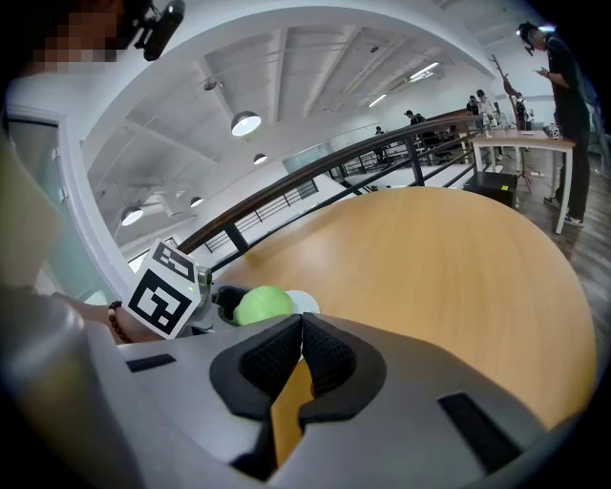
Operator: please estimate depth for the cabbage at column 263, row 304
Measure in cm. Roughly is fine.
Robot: 18
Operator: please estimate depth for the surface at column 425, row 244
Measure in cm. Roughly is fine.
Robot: 22
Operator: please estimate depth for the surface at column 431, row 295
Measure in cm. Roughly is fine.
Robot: 14
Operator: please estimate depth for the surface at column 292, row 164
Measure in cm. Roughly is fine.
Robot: 560
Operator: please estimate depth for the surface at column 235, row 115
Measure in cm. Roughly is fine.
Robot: 322
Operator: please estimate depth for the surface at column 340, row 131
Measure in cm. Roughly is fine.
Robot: 550
